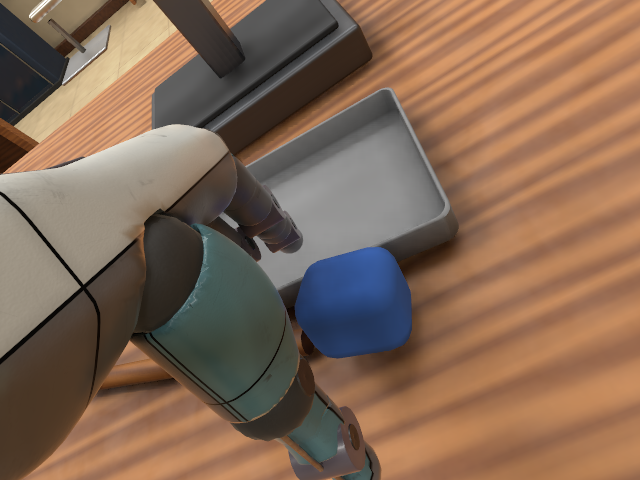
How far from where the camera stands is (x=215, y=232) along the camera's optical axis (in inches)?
4.13

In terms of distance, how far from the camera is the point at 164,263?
0.293ft

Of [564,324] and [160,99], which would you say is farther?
[160,99]

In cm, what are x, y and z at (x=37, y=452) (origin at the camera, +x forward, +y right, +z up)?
(6.7, -4.9, -3.7)

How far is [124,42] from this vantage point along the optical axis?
3.834 meters

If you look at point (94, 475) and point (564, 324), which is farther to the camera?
point (94, 475)

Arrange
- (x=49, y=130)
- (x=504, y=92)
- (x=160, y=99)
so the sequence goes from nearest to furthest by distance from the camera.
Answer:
(x=504, y=92) → (x=160, y=99) → (x=49, y=130)

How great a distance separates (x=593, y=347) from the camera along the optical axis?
0.188 m

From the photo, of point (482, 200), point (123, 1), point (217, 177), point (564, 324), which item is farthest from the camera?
point (123, 1)

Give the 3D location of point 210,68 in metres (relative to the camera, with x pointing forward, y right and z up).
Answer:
(0.448, -0.127, 0.198)

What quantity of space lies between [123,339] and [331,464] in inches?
3.78

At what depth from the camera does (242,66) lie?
410 millimetres

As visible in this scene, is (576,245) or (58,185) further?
(576,245)

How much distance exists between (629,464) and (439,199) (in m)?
0.166

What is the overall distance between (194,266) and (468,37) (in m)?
0.340

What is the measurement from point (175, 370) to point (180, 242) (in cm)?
3.4

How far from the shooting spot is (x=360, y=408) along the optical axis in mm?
228

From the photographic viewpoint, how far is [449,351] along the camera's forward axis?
0.219 metres

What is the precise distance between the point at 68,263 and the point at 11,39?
5.256 meters

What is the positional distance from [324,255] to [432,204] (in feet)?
0.283

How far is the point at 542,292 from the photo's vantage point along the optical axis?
21.0cm

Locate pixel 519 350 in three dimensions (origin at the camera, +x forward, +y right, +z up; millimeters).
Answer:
(202, 104, -58)

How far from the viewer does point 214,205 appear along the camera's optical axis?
0.132m
